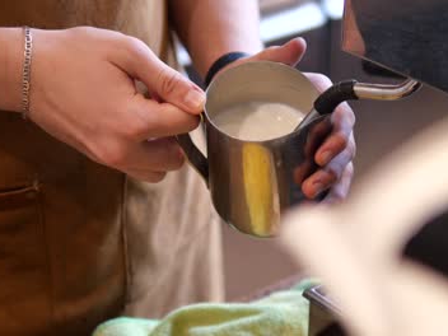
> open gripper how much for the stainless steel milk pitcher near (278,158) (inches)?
3.5 in
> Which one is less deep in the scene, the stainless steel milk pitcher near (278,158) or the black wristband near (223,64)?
the stainless steel milk pitcher
